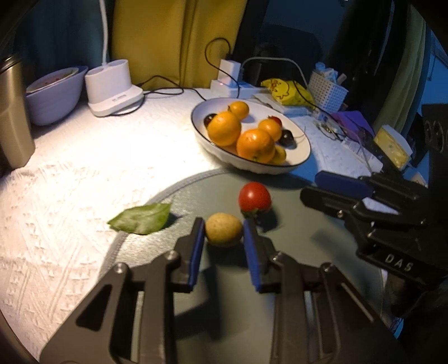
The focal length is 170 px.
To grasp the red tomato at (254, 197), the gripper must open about 1 inch.
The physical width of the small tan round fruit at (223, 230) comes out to 1 inch.
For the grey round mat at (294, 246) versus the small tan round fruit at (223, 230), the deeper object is the grey round mat.
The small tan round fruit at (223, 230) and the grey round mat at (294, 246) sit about 3 inches from each other.
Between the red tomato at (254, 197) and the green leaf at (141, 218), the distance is 4 inches.
